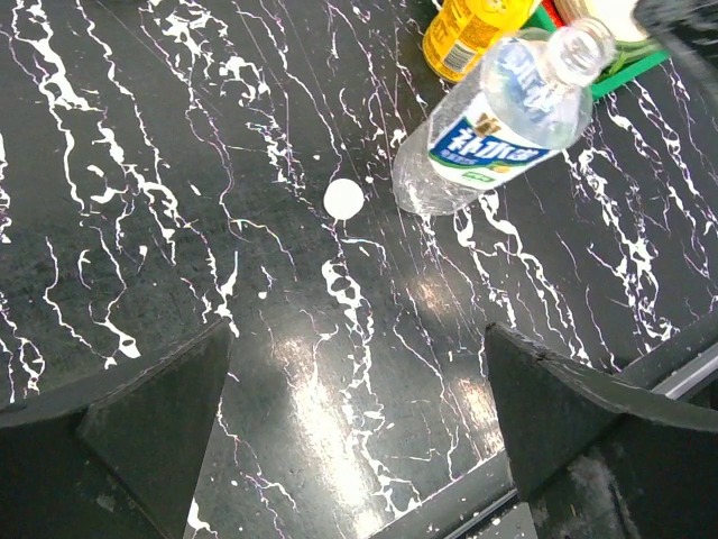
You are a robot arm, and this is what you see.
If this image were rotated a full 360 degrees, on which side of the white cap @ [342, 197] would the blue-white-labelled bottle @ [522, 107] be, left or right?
Right.
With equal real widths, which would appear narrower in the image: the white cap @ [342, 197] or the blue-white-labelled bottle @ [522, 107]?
The white cap.
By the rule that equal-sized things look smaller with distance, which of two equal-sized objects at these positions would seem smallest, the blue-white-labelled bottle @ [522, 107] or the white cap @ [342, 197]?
The white cap.
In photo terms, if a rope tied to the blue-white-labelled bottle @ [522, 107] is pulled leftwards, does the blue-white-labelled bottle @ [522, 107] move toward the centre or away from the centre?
Toward the centre.
